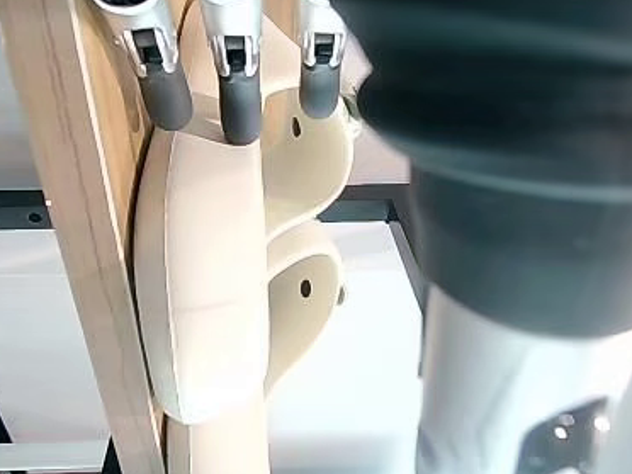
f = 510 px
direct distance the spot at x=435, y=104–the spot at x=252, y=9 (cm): 5.3
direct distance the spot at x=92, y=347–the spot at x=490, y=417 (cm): 7.3
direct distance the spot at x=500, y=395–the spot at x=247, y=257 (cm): 5.4
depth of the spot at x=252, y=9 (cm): 9.4
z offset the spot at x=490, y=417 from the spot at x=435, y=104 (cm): 2.1
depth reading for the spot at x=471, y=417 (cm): 8.0
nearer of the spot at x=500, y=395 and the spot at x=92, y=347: spot at x=500, y=395
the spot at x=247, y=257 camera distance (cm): 10.7
